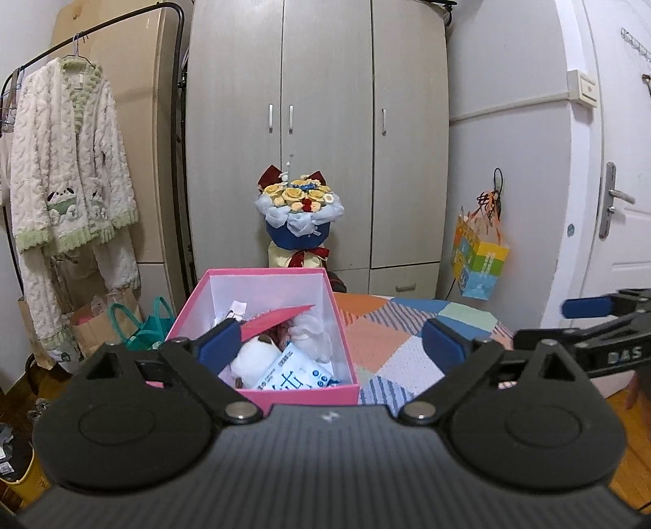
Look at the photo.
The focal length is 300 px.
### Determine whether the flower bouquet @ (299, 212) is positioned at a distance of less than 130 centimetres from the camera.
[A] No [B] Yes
[B]

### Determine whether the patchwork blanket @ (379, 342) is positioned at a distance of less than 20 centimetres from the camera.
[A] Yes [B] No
[B]

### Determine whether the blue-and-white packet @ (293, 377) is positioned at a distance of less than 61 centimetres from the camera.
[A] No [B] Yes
[B]

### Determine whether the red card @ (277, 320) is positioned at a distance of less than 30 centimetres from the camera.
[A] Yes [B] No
[B]

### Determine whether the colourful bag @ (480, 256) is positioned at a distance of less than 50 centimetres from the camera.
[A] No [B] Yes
[A]

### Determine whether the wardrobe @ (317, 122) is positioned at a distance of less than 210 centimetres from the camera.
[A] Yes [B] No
[A]

